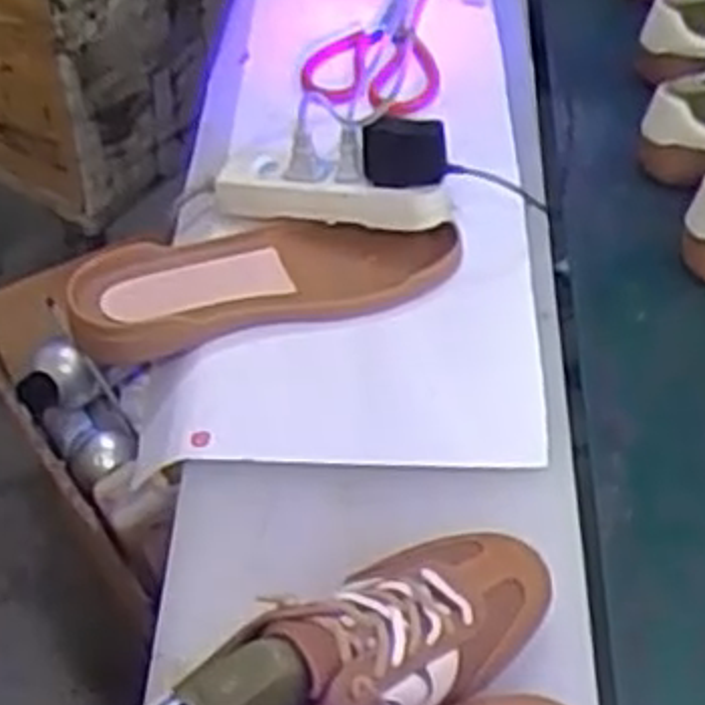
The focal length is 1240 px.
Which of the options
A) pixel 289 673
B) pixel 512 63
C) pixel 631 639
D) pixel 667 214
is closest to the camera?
pixel 289 673

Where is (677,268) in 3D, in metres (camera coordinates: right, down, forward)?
(0.248, -0.064, 0.965)

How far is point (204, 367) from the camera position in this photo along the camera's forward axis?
847 mm

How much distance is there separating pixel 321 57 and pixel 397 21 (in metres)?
0.07

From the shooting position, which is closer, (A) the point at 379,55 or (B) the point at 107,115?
(A) the point at 379,55

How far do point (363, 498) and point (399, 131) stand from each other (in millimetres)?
255

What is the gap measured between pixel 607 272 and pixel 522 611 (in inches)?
15.09

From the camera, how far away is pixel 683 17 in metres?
1.09

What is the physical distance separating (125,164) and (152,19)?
198 mm

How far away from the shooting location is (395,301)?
86.9cm

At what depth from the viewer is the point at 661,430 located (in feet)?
2.75

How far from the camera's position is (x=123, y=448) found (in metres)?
1.44

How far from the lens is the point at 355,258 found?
0.90 metres

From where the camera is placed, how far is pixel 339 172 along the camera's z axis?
897mm

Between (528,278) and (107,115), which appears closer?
(528,278)

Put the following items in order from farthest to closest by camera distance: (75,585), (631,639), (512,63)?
(75,585) → (512,63) → (631,639)

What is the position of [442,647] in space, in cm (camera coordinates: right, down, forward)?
(4.5, 14.9, 63.1)

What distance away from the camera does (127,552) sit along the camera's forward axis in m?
1.33

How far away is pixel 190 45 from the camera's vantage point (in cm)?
160.6

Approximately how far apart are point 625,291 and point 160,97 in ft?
2.83

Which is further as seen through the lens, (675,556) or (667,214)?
(667,214)

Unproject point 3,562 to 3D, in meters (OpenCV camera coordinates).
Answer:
(-0.482, 0.290, 1.686)

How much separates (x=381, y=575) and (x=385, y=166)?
0.32 m
